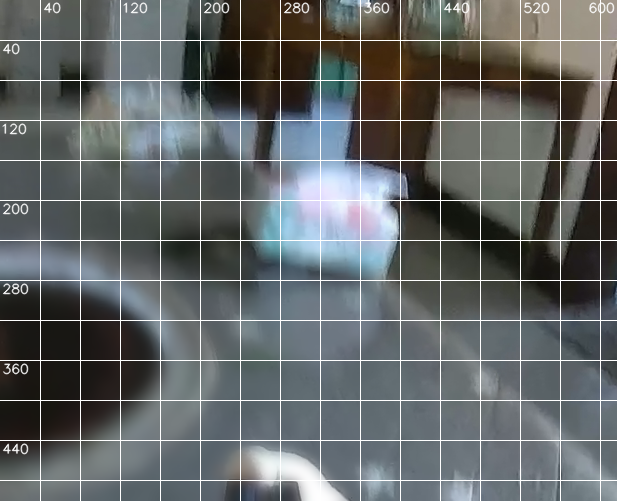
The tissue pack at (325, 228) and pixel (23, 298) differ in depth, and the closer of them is pixel (23, 298).
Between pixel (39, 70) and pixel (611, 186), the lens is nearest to pixel (611, 186).
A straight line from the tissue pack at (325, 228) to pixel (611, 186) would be 6.0 ft long.
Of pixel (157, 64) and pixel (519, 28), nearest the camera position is pixel (519, 28).
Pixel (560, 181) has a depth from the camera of 7.3 ft.
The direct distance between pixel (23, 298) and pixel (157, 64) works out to 12.3 ft.
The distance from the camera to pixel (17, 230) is 2.0 ft.
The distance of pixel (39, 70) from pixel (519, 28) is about 9.8 ft.
